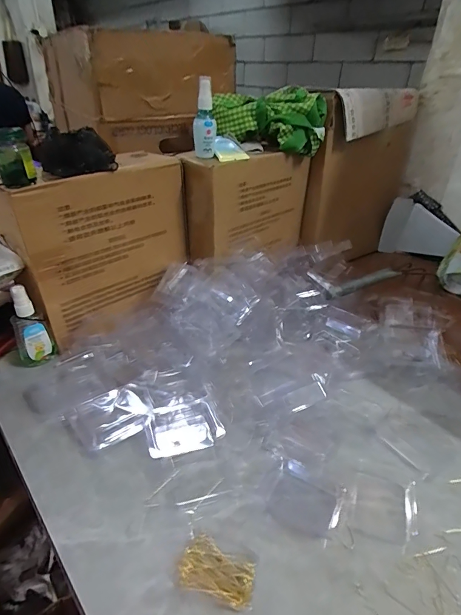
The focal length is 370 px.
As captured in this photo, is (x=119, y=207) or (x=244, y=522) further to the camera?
(x=119, y=207)

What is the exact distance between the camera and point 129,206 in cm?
59.8

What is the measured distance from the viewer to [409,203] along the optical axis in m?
0.939

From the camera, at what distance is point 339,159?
30.20 inches

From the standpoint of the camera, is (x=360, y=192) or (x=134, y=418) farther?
(x=360, y=192)

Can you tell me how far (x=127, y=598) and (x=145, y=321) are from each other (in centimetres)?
36.8

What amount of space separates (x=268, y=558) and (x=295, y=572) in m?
0.028

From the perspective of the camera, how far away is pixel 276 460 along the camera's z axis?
0.451 m

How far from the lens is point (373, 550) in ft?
1.211

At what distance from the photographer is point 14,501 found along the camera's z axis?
0.664 m

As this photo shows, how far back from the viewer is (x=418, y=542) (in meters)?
0.376

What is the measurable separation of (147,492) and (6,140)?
0.465 metres

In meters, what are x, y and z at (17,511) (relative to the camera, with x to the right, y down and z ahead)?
(-0.383, 0.367, 0.662)

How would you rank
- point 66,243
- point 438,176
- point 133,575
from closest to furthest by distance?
point 133,575 < point 66,243 < point 438,176

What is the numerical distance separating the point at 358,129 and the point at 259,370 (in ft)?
1.775

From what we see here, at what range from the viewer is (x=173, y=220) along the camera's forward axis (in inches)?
26.18

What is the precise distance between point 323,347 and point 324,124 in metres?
0.442

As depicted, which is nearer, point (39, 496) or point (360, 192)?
point (39, 496)

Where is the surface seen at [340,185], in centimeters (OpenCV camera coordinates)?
(23.7, -26.2, 79.3)

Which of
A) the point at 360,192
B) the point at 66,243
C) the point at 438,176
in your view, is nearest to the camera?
the point at 66,243

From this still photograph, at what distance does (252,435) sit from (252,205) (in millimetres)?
431

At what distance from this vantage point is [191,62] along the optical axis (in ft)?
2.732

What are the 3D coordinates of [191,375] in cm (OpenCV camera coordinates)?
(-5.7, 10.0, 54.1)
